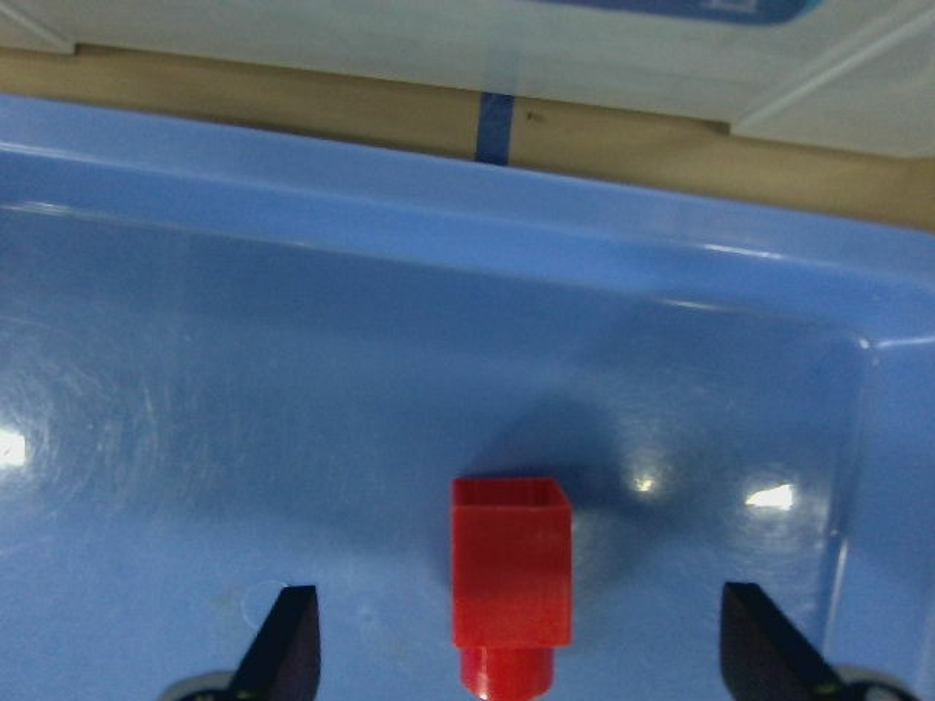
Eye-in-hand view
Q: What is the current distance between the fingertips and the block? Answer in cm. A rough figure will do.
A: 1 cm
